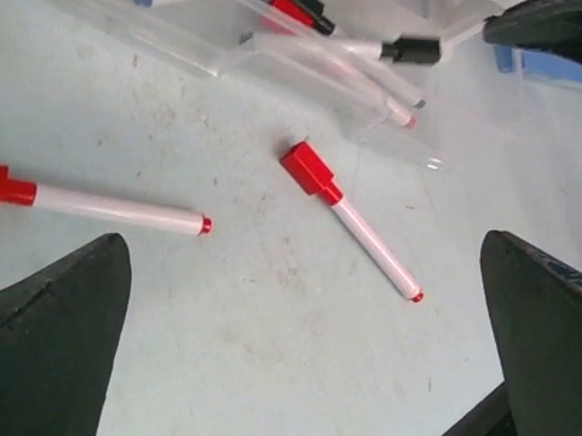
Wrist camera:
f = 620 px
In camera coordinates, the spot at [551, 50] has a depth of 23 centimetres.
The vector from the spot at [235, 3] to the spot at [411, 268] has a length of 17 centimetres.
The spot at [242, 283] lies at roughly 27 centimetres from the camera.
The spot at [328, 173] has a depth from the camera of 30 centimetres.
